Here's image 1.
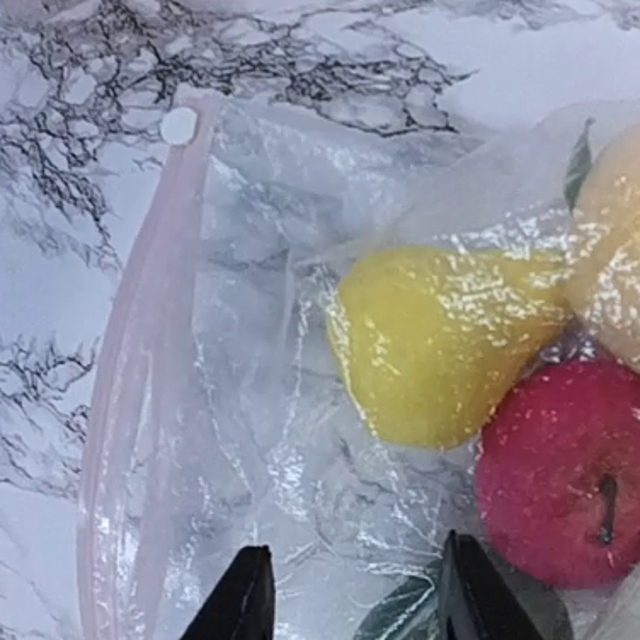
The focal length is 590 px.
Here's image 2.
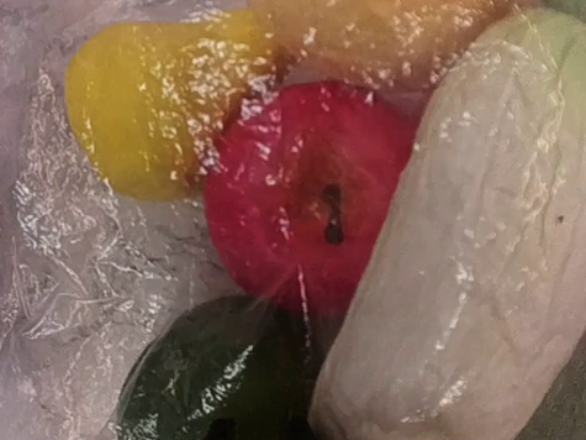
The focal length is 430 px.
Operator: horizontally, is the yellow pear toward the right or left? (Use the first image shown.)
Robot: Right
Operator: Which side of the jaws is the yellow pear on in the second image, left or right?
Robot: Left
